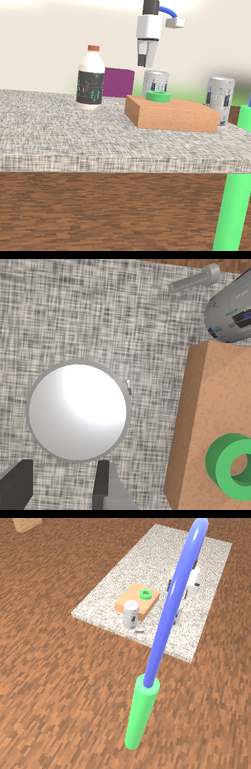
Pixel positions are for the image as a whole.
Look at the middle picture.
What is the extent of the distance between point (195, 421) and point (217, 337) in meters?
0.113

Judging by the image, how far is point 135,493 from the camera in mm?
243

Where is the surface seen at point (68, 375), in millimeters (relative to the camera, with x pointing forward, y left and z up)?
(123, 39, 6)

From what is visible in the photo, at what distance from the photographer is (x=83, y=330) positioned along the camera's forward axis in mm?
230

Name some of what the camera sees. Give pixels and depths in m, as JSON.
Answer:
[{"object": "can", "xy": [78, 411], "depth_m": 0.124}, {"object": "bolt", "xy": [129, 386], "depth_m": 0.232}]

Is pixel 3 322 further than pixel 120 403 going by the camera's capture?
Yes

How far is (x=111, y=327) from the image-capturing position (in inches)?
9.16

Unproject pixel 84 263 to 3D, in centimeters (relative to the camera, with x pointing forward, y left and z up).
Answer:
(22.7, 5.1, 15.0)

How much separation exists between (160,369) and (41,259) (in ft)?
0.660

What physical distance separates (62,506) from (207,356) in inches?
10.00

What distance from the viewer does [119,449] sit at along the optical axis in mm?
239

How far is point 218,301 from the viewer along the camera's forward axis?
0.680ft

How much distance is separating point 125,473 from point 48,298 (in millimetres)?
243

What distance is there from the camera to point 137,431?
240 mm

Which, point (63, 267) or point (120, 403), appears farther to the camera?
point (63, 267)

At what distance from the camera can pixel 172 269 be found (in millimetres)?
237

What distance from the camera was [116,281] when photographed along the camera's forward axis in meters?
0.231
